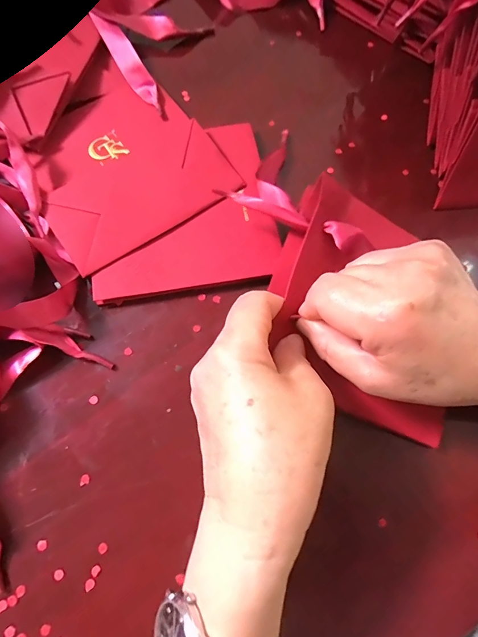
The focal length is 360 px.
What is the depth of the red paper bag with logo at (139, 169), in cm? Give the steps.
Endpoints: (46, 219), (200, 126)
True size ≈ 14.3 cm
Size in the image = sqrt((200 - 46)^2 + (219 - 126)^2) = 180 px
Distance = focal length * true size / size in the image = 360 * 14.3 / 180 = 28.6 cm
